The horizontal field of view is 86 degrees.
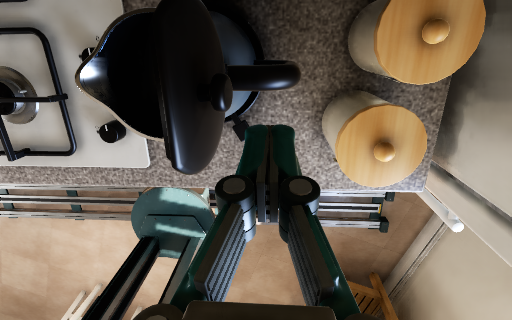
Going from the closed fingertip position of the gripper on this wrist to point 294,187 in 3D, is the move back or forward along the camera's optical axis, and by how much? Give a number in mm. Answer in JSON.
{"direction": "back", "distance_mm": 37}

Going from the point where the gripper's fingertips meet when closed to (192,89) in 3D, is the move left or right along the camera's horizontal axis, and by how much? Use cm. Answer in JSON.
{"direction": "left", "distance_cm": 4.5}

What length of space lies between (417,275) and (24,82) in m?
1.83

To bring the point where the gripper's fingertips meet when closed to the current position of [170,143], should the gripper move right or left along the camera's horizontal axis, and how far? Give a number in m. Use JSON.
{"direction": "left", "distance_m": 0.057}

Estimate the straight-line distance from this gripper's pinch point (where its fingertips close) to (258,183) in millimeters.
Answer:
32

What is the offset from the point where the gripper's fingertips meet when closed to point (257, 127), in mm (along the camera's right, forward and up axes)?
(-6, -1, 16)

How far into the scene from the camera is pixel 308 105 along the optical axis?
0.46 m

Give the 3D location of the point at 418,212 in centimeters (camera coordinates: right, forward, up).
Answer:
(91.3, 154.7, -29.5)

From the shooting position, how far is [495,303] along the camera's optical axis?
108.8 centimetres

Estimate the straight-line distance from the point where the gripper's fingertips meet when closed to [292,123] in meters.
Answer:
0.35

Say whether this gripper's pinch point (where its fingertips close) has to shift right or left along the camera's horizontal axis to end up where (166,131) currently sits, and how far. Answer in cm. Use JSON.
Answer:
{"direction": "left", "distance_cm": 6.0}

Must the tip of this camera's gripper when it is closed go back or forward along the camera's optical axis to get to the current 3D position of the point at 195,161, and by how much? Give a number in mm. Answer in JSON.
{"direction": "forward", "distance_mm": 48}

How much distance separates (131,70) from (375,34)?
0.28 m

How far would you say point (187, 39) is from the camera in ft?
0.52

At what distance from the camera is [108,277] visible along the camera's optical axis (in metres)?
1.90

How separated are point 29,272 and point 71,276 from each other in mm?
306

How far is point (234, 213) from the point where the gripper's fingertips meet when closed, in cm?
4.9

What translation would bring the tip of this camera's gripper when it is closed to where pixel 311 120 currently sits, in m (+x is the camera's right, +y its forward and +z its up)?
(0.088, 0.334, 0.067)

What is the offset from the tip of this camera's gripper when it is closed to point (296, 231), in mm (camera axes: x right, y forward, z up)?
(6, -47, -23)

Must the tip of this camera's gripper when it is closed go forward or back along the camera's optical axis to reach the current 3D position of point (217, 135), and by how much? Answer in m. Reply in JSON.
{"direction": "forward", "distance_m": 0.082}
